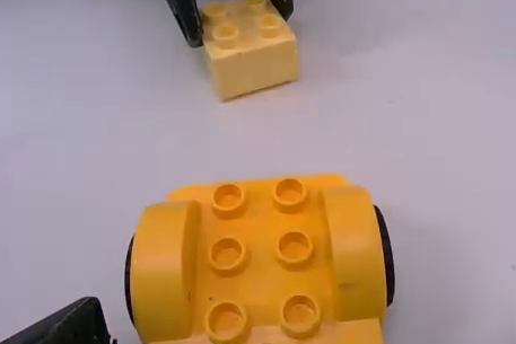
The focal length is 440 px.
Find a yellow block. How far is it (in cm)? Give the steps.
Pixel: (248, 43)
Endpoints: (237, 2), (262, 88)
Size in the image = √((262 − 237)² + (88 − 2)²) = 90 px
Real size ≈ 3.5 cm
Distance = focal length × real size / size in the image = 440 × 3.5 / 90 = 17.1 cm
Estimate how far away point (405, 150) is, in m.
0.157
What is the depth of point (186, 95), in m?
0.174
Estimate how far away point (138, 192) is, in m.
0.146
